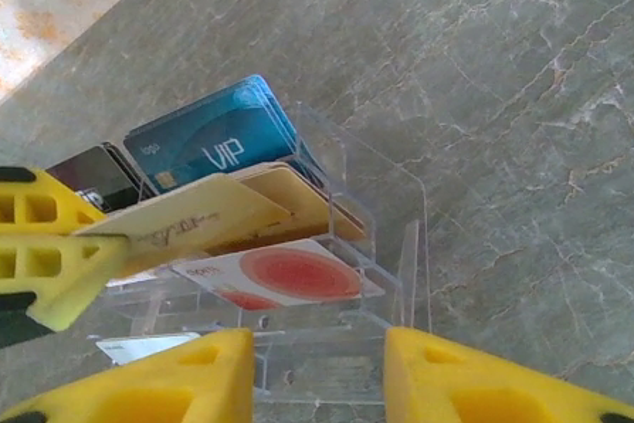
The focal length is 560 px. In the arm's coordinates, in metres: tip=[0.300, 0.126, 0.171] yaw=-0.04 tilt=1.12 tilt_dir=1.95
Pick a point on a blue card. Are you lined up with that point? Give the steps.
Blue card: at (236, 128)
Spot straight below the gripper: (601, 409)
Error right in the picture: about -0.087 m
Error up in the picture: about 0.104 m
Picture right, in the arm's axes = (cos(yaw), sin(yaw)) = (cos(-0.04), sin(-0.04)) = (0.999, -0.040)
Picture up, in the arm's axes = (-sin(yaw), cos(yaw)) = (0.040, 0.999)
Move = error right * picture right + error up * picture up = -0.087 * (0.999, -0.040) + 0.104 * (0.040, 0.999) = (-0.083, 0.107) m
Target = tip + move = (0.300, 0.126) + (-0.083, 0.107) = (0.217, 0.233) m
Distance to move = sqrt((-0.083)^2 + 0.107^2) = 0.135 m
Lined up (within 0.02 m)? 0.135 >= 0.02, so no
